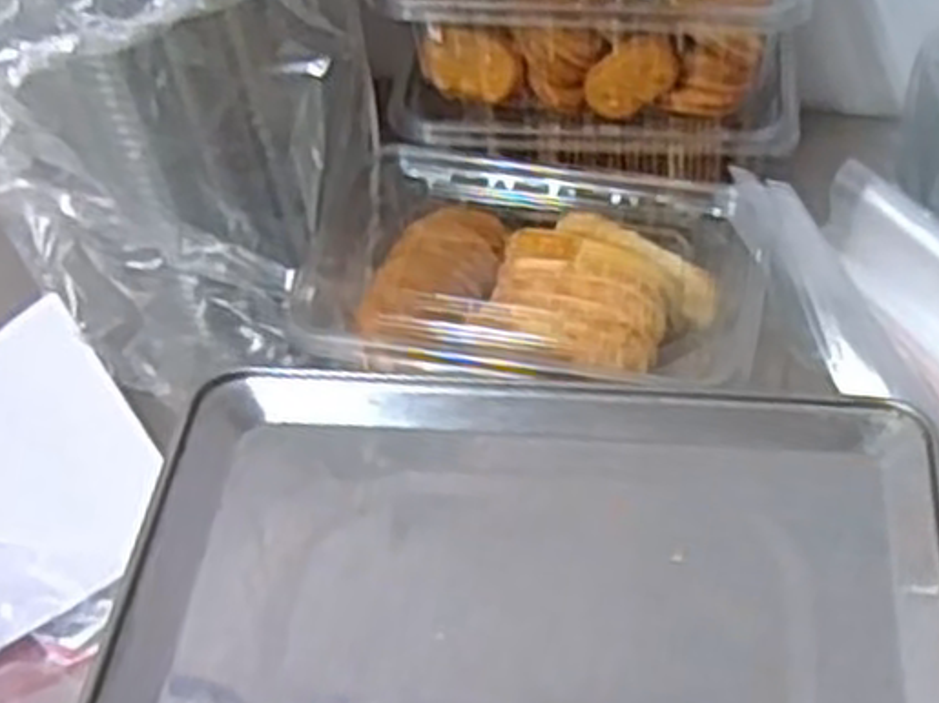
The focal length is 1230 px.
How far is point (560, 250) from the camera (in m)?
0.65
